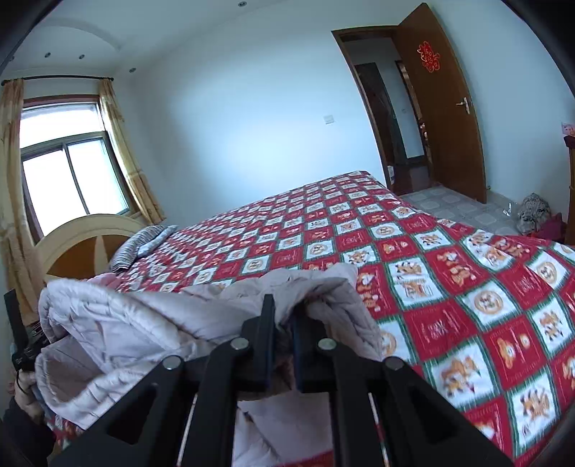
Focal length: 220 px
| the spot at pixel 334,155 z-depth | 214.2 cm. |
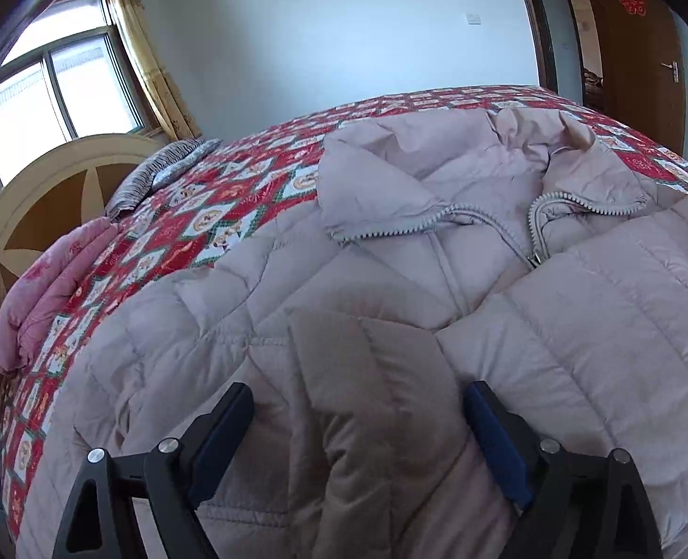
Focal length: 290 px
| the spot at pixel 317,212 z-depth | 22.5 cm. |
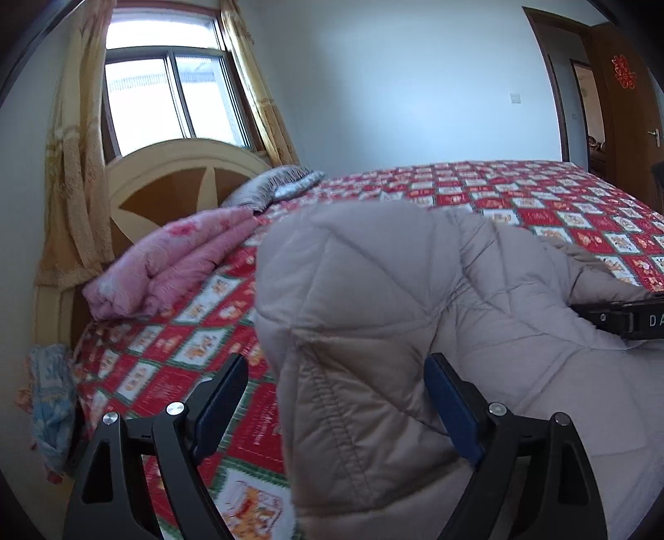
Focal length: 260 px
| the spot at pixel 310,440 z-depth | 8.7 cm. |
